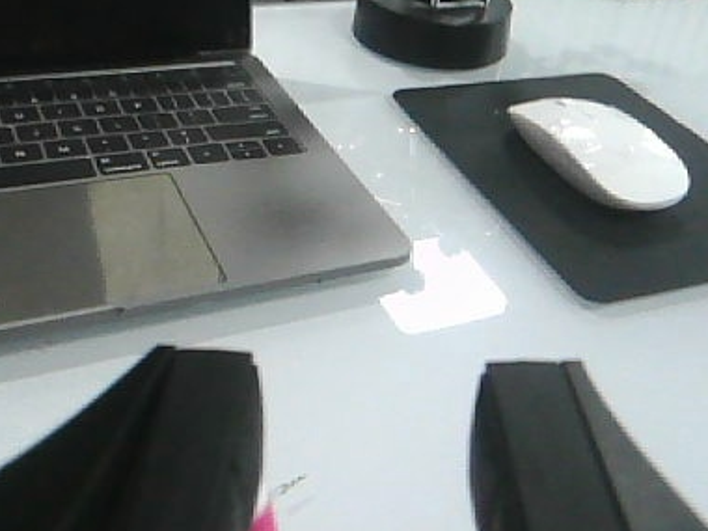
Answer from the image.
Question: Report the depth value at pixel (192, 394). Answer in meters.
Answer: 0.106 m from the camera.

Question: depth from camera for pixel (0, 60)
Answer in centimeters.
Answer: About 48.4 cm from the camera.

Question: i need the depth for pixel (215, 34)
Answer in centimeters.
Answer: 52.6 cm or so.

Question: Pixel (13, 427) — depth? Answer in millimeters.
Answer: Approximately 305 mm.

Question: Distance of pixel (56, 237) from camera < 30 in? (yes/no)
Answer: yes

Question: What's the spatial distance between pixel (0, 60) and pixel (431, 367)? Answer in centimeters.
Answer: Somewhere around 29.3 cm.

